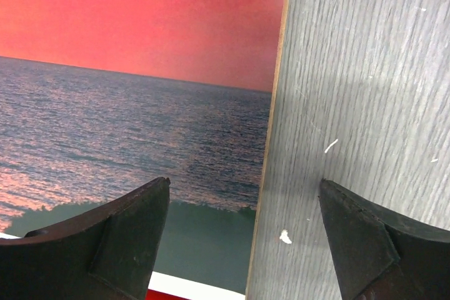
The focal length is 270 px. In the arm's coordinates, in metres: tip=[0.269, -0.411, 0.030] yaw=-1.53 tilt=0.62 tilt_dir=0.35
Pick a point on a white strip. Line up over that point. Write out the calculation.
White strip: pixel (181, 287)
Where the gripper would land: (246, 180)
Gap right in the image ≈ -0.048 m
Gap up in the image ≈ -0.085 m
Image right, in the arm's axes = (cos(yaw), sin(yaw)) = (cos(-1.53), sin(-1.53)) = (0.041, -0.999)
Image up, in the arm's axes = (-sin(yaw), cos(yaw)) = (0.999, 0.041)
Move = gap right × image right + gap up × image up = -0.048 × (0.041, -0.999) + (-0.085) × (0.999, 0.041) = (-0.087, 0.044) m
Goal = tip + move = (0.269, -0.411) + (-0.087, 0.044) = (0.182, -0.367) m
Length of the move = √((-0.087)² + 0.044²) = 0.097 m
Already lined up (within 0.02 m)? 0.097 ≥ 0.02, so no
